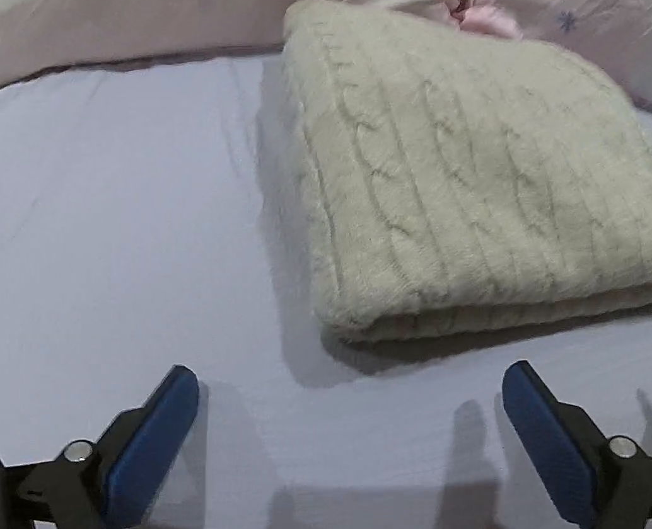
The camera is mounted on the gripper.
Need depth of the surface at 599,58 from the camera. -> 30.3 cm
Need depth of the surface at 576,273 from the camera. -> 11.6 cm
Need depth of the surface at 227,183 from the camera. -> 16.5 cm
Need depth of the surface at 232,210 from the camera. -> 15.6 cm
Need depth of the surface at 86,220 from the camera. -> 14.4 cm
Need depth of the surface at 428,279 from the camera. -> 9.8 cm
